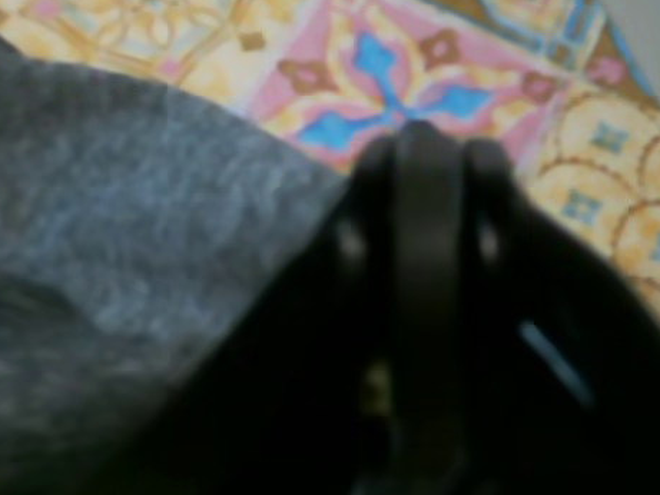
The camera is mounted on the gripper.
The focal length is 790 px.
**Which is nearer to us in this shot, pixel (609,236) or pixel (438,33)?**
Pixel (609,236) is in front.

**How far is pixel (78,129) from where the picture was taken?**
About 8.0in from the camera.

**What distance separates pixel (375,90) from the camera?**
Somewhere near 9.3in.

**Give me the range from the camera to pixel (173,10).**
9.8in or so.

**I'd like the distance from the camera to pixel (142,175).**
It's 7.8in away.

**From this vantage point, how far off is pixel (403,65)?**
About 9.5in.

